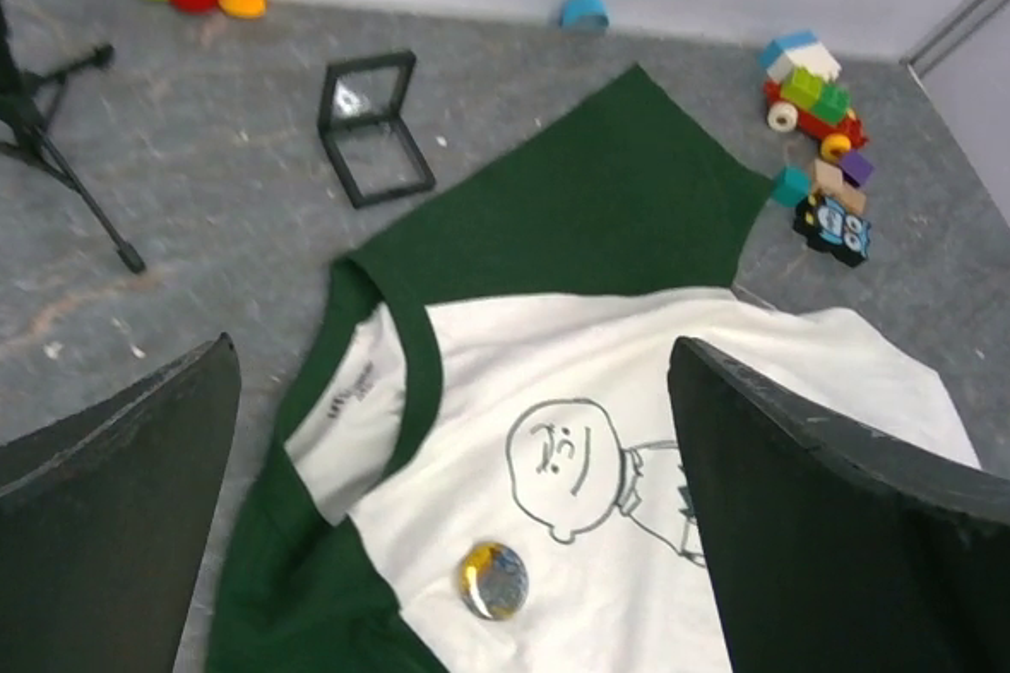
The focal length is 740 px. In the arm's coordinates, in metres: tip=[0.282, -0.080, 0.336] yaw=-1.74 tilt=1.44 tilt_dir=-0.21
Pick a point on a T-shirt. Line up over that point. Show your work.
T-shirt: pixel (475, 420)
Spot straight below the gripper: (297, 587)
Error right in the image ≈ 0.107 m
Error up in the image ≈ 0.110 m
Image right, in the arm's axes = (cos(yaw), sin(yaw)) = (cos(-1.74), sin(-1.74)) = (-0.168, -0.986)
Image up, in the arm's axes = (-sin(yaw), cos(yaw)) = (0.986, -0.168)
Move = error right * image right + error up * image up = 0.107 * (-0.168, -0.986) + 0.110 * (0.986, -0.168) = (0.090, -0.124) m
Goal = tip + move = (0.282, -0.080) + (0.090, -0.124) = (0.372, -0.204) m
Length of the move = sqrt(0.090^2 + (-0.124)^2) = 0.153 m
Lined up to begin with (within 0.02 m)? 0.153 >= 0.02, so no
